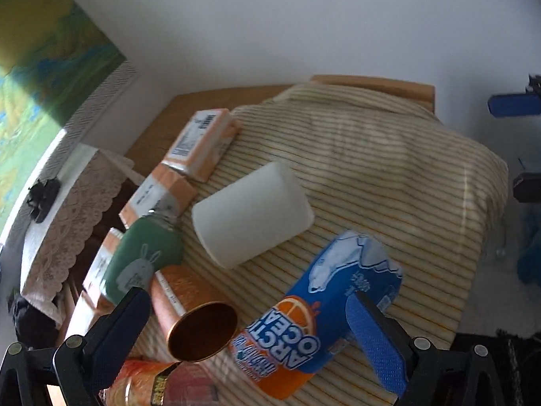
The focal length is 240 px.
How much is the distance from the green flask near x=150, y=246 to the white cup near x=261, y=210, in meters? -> Around 0.134 metres.
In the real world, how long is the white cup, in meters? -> Around 0.099 metres.
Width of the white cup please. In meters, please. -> Around 0.068 metres.
